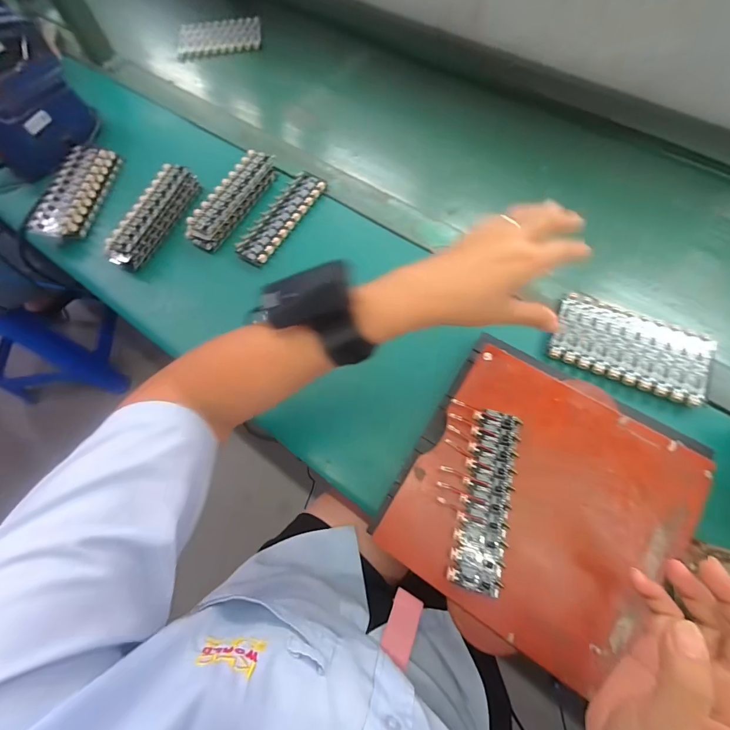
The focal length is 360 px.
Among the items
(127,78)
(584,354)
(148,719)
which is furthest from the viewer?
(127,78)

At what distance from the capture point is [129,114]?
608 mm

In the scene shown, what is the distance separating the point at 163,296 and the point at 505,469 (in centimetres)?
47.5

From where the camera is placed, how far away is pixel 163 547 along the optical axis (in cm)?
20.5

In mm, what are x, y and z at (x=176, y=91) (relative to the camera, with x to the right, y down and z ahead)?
(-335, -486, 641)

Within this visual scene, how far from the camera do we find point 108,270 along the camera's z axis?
1.600 feet

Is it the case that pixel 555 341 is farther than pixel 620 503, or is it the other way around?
pixel 555 341

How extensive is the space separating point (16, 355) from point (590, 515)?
5.183 ft

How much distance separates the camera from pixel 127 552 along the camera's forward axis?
7.34 inches

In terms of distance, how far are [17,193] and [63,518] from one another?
2.123ft

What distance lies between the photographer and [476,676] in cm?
40.4

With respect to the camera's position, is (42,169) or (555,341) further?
(42,169)

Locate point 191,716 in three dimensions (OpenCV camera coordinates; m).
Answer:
(-0.083, 0.168, 0.172)

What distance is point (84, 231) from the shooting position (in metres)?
0.52

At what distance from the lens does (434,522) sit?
1.089 feet

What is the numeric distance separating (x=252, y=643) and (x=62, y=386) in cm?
153.8

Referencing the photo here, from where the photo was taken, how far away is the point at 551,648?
293 millimetres

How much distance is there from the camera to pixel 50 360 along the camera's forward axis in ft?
4.16

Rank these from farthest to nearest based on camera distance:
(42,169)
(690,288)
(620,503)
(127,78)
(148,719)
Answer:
1. (127,78)
2. (42,169)
3. (690,288)
4. (620,503)
5. (148,719)

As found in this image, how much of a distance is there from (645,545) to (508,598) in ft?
0.43

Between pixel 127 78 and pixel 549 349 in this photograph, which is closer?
pixel 549 349

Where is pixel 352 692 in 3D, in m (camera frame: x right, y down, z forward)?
(-0.008, 0.212, 0.234)

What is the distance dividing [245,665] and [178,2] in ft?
4.89
